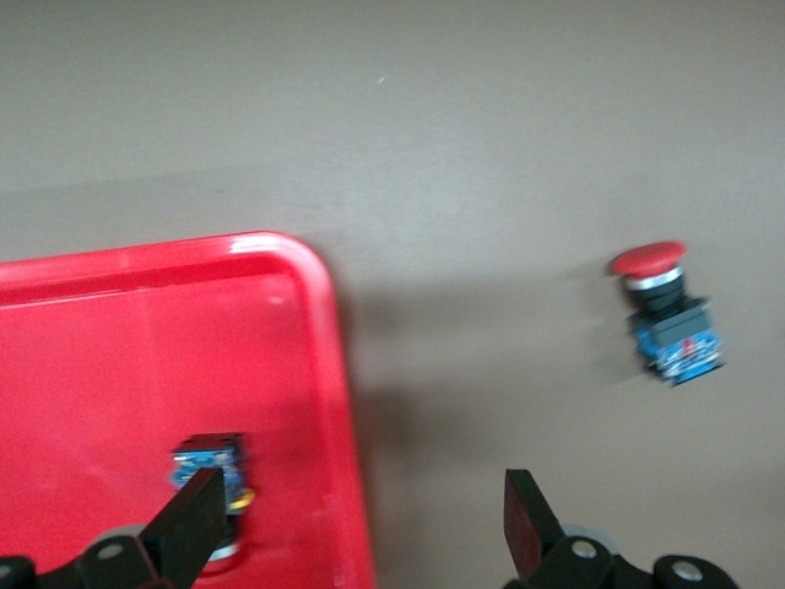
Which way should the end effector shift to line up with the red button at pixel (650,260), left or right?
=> Right
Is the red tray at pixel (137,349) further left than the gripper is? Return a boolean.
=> True
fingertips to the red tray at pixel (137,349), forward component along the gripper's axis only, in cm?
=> 12.5 cm
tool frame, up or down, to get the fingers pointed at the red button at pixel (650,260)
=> Up
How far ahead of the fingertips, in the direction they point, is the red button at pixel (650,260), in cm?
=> 10.4 cm
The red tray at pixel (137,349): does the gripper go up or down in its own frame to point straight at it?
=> Up
